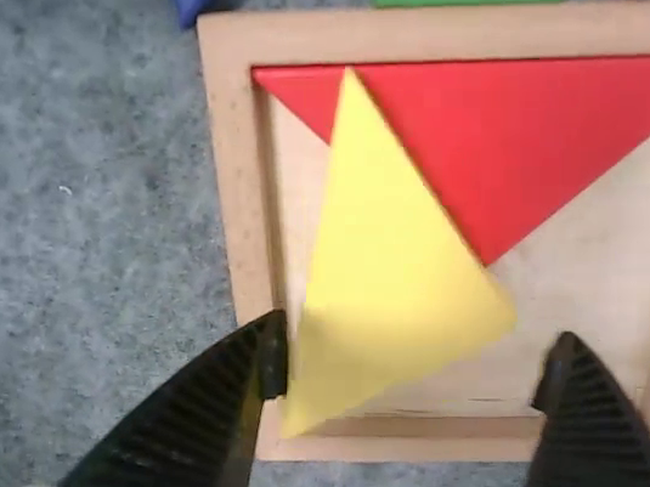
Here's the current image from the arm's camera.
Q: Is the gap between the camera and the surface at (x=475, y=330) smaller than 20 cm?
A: yes
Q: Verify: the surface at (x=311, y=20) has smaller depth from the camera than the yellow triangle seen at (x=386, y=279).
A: yes
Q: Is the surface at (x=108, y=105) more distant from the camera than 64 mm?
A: yes
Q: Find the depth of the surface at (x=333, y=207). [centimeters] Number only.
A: 12.1
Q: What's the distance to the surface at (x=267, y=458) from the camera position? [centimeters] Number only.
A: 16.0
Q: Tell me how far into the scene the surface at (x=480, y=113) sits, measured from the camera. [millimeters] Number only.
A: 113
